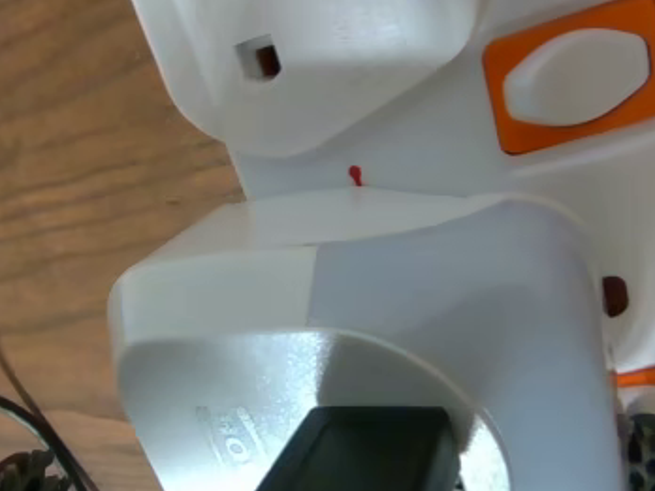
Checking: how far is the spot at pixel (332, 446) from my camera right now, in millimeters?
About 62 mm
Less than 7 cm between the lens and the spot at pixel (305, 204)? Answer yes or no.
No
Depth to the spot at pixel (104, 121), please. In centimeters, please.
About 13.7 cm
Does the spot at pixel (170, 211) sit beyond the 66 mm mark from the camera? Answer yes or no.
Yes
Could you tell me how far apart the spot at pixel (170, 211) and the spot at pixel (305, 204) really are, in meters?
About 0.062 m
